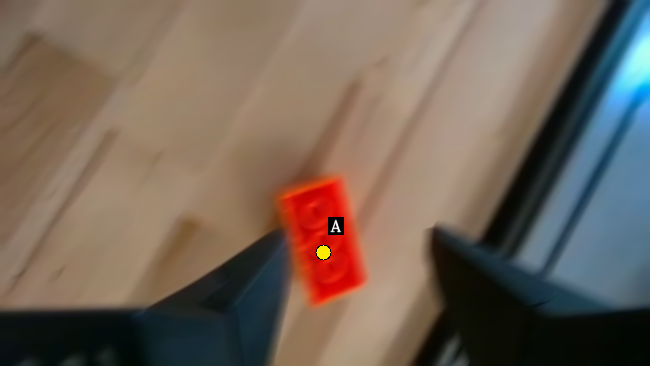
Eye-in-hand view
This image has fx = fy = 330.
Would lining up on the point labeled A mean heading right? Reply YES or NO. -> NO
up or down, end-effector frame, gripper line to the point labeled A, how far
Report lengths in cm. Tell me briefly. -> 4.0 cm down in the tool frame.
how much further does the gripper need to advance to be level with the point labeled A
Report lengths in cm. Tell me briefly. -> The point labeled A: 5.5 cm.
